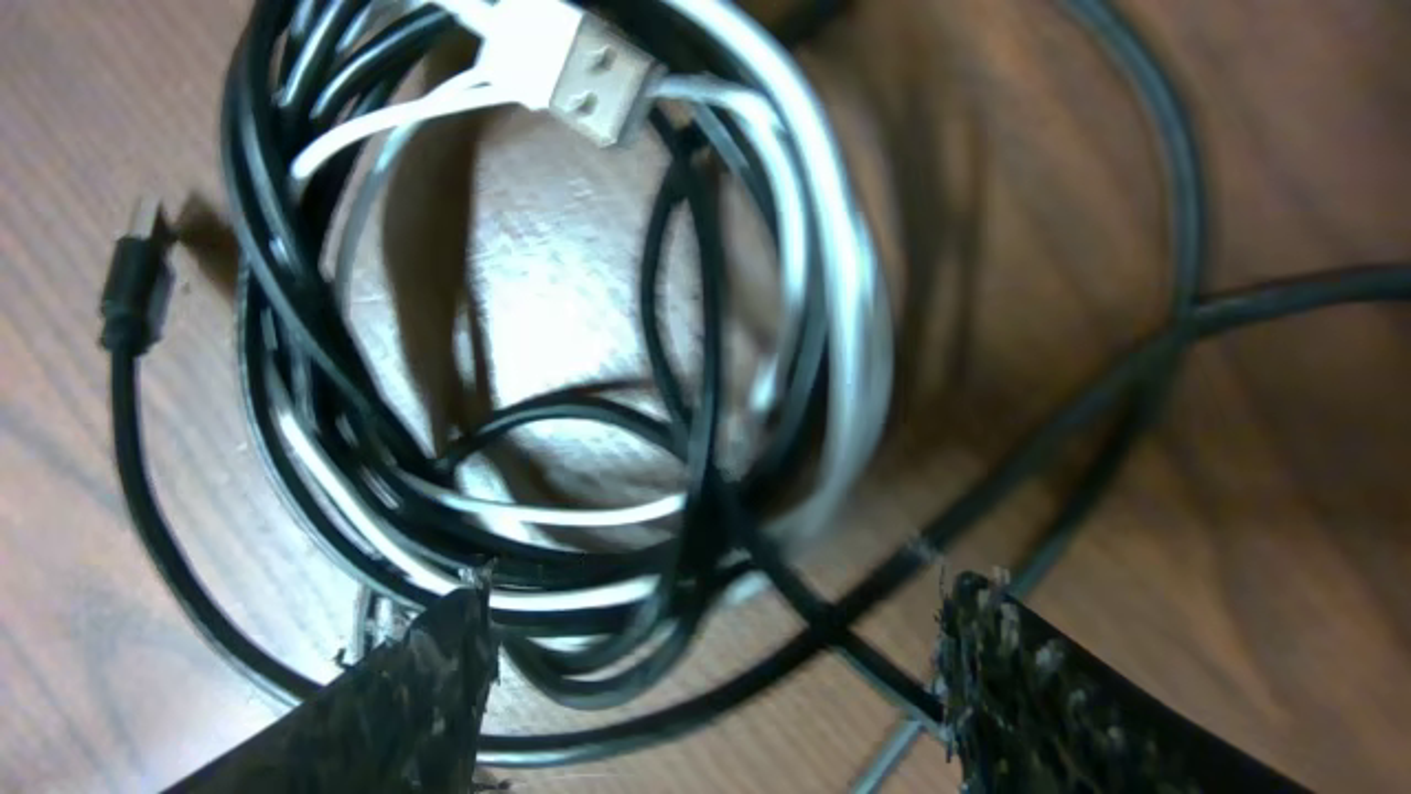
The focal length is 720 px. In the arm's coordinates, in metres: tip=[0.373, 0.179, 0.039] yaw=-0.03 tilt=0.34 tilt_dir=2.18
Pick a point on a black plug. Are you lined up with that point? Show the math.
Black plug: pixel (139, 272)
Going straight down, the gripper lands at: (728, 581)
Error right in the image ≈ -0.128 m
Error up in the image ≈ 0.050 m
Image right, in the arm's axes = (cos(yaw), sin(yaw)) = (cos(-0.03), sin(-0.03)) = (1.000, -0.030)
Image up, in the arm's axes = (-sin(yaw), cos(yaw)) = (0.030, 1.000)
Move = error right × image right + error up × image up = -0.128 × (1.000, -0.030) + 0.050 × (0.030, 1.000) = (-0.127, 0.054) m
Target = tip + move = (0.373, 0.179) + (-0.127, 0.054) = (0.246, 0.233) m
Length of the move = √((-0.127)² + 0.054²) = 0.138 m
Lined up (within 0.02 m)? 0.138 ≥ 0.02, so no
